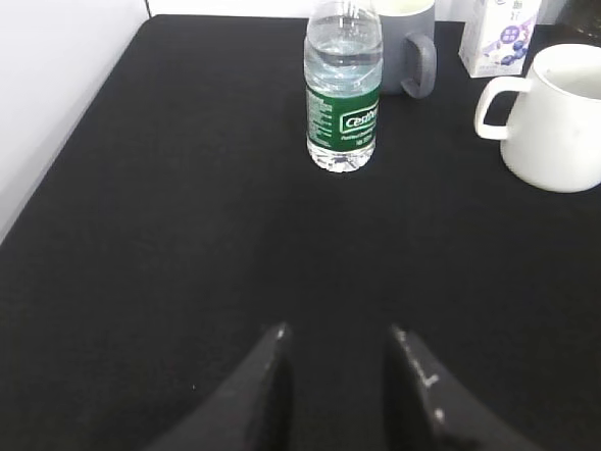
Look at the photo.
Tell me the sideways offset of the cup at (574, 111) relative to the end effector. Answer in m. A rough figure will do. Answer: 0.17 m to the right
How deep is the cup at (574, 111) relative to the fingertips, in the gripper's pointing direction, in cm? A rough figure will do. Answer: 27 cm
